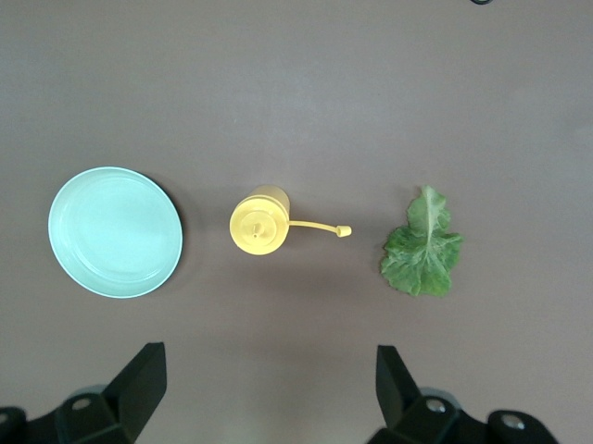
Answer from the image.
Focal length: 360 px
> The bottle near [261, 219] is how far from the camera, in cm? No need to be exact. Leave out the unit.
37
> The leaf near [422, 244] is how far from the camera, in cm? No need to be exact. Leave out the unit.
53
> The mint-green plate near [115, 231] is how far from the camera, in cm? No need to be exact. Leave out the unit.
54
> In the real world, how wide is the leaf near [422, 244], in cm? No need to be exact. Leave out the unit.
11
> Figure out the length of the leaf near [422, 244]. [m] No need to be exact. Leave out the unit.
0.16
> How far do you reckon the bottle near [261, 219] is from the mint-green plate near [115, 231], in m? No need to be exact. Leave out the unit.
0.30
